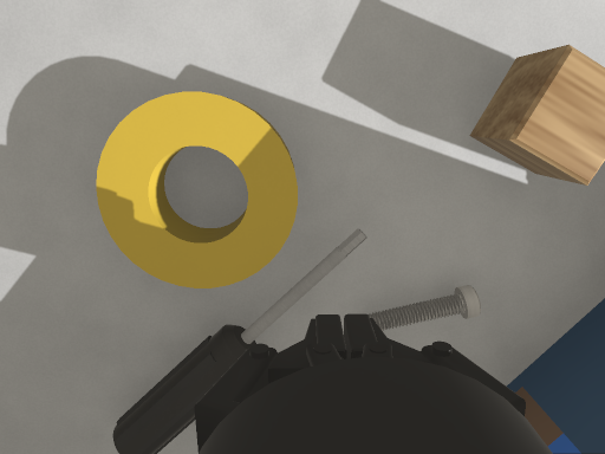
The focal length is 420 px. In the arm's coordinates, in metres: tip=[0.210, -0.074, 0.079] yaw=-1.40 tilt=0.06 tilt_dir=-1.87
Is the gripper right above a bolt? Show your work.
Bolt: pixel (431, 309)
Going straight down, the gripper lands at: (326, 292)
Gap right in the image ~ 0.040 m
Gap up in the image ~ -0.004 m
Image right, in the arm's axes = (cos(yaw), sin(yaw)) = (cos(-1.40), sin(-1.40)) = (0.170, -0.985)
Image up, in the arm's axes = (-sin(yaw), cos(yaw)) = (0.985, 0.170)
Move = gap right * image right + gap up * image up = 0.040 * (0.170, -0.985) + (-0.004) * (0.985, 0.170) = (0.003, -0.040) m
Target = tip + move = (0.210, -0.074) + (0.003, -0.040) = (0.213, -0.114) m
Length of the move = sqrt(0.003**2 + (-0.040)**2) = 0.040 m
Lined up (within 0.02 m)? 0.040 >= 0.02, so no
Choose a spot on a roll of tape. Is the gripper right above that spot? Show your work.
Roll of tape: pixel (151, 212)
Going straight down, the gripper lands at: (326, 292)
Gap right in the image ~ -0.058 m
Gap up in the image ~ 0.039 m
Image right, in the arm's axes = (cos(yaw), sin(yaw)) = (cos(-1.40), sin(-1.40)) = (0.170, -0.985)
Image up, in the arm's axes = (-sin(yaw), cos(yaw)) = (0.985, 0.170)
Move = gap right * image right + gap up * image up = -0.058 * (0.170, -0.985) + 0.039 * (0.985, 0.170) = (0.029, 0.064) m
Target = tip + move = (0.210, -0.074) + (0.029, 0.064) = (0.239, -0.010) m
Length of the move = sqrt(0.029**2 + 0.064**2) = 0.070 m
Lined up (within 0.02 m)? 0.070 >= 0.02, so no
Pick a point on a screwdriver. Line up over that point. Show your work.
Screwdriver: pixel (206, 368)
Going straight down, the gripper lands at: (326, 292)
Gap right in the image ~ -0.046 m
Gap up in the image ~ -0.019 m
Image right, in the arm's axes = (cos(yaw), sin(yaw)) = (cos(-1.40), sin(-1.40)) = (0.170, -0.985)
Image up, in the arm's axes = (-sin(yaw), cos(yaw)) = (0.985, 0.170)
Move = gap right * image right + gap up * image up = -0.046 * (0.170, -0.985) + (-0.019) * (0.985, 0.170) = (-0.027, 0.042) m
Target = tip + move = (0.210, -0.074) + (-0.027, 0.042) = (0.183, -0.032) m
Length of the move = sqrt((-0.027)**2 + 0.042**2) = 0.050 m
Lined up before moving (within 0.02 m)? 0.050 >= 0.02, so no
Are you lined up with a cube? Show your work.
Cube: pixel (550, 115)
Going straight down, the gripper lands at: (326, 292)
Gap right in the image ~ 0.063 m
Gap up in the image ~ 0.067 m
Image right, in the arm's axes = (cos(yaw), sin(yaw)) = (cos(-1.40), sin(-1.40)) = (0.170, -0.985)
Image up, in the arm's axes = (-sin(yaw), cos(yaw)) = (0.985, 0.170)
Move = gap right * image right + gap up * image up = 0.063 * (0.170, -0.985) + 0.067 * (0.985, 0.170) = (0.077, -0.051) m
Target = tip + move = (0.210, -0.074) + (0.077, -0.051) = (0.287, -0.125) m
Length of the move = sqrt(0.077**2 + (-0.051)**2) = 0.092 m
Lined up (within 0.02 m)? 0.092 >= 0.02, so no
